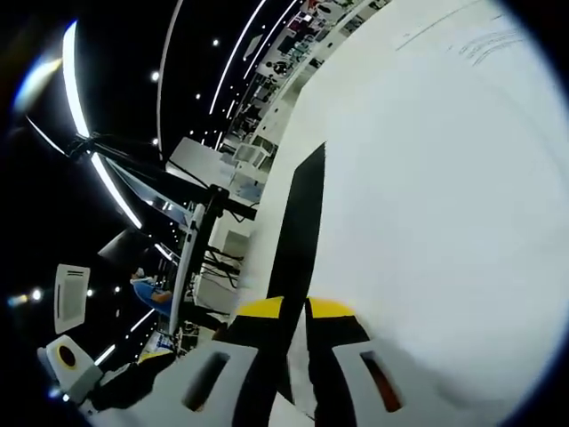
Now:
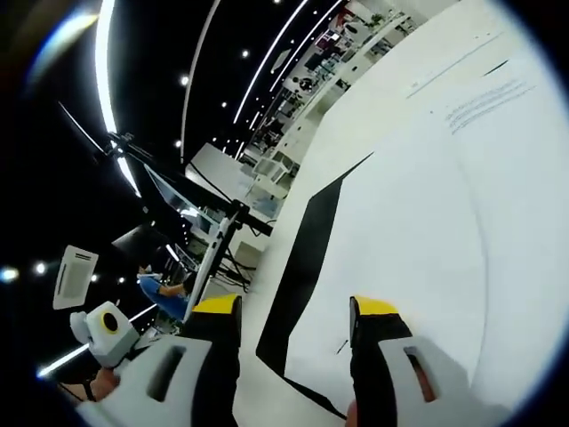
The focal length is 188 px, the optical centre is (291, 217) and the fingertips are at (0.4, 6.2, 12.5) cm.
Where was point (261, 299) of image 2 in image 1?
[254, 292]
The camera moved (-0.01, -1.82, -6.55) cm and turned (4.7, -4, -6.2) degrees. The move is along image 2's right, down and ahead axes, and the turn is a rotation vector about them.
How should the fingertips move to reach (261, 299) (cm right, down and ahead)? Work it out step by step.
Same point in image 1: (254, 292)
Lens distortion: small
Corrected for the turn = (254, 292) rotated by (-4.7, 4, 6.2) degrees = (258, 305)
Parallax in y = 305 - 299 = 6 px, too small to triangulate
Depth by eye ~ 34.1 cm
Right of the camera ~ -5.9 cm
Down from the camera ~ 16.0 cm
Offset = (right, down, depth) - fingertips = (-5.9, 16.0, 34.1) - (0.4, 6.2, 12.5) = (-6.3, 9.8, 21.6) cm
Between the fingers? no
